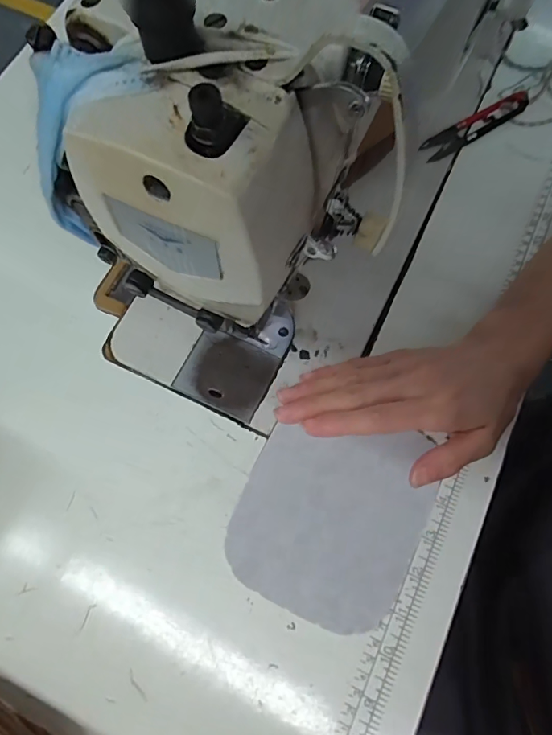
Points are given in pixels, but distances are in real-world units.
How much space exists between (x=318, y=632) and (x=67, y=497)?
7.27 inches

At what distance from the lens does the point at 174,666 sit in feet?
0.96

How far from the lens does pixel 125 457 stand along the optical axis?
331 millimetres

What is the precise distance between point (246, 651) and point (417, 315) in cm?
25.7

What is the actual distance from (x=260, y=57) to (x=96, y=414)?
26.6 centimetres

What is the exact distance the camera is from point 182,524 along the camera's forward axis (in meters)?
0.32

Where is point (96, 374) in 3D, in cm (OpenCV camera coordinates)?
(-13.4, 0.5, 35.9)

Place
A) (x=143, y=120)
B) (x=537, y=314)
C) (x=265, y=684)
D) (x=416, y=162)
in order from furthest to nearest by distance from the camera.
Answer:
(x=416, y=162) > (x=537, y=314) > (x=265, y=684) > (x=143, y=120)

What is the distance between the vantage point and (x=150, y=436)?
338 mm

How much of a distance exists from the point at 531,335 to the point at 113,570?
311mm

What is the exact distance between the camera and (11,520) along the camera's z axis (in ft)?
1.06

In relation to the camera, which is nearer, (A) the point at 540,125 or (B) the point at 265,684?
(B) the point at 265,684

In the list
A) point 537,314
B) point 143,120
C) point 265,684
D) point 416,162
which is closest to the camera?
point 143,120

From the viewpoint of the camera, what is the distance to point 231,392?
0.35 metres

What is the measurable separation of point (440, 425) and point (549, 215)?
0.24m

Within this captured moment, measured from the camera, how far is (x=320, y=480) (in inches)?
12.90

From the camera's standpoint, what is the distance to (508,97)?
0.43 m

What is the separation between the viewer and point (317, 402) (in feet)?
0.95

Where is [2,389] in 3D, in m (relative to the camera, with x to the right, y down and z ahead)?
(-0.201, 0.016, 0.354)

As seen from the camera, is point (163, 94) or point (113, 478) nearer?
point (163, 94)

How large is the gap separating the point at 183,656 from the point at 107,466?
12.9 cm

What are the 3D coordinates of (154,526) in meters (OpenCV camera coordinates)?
(-0.080, 0.105, 0.317)
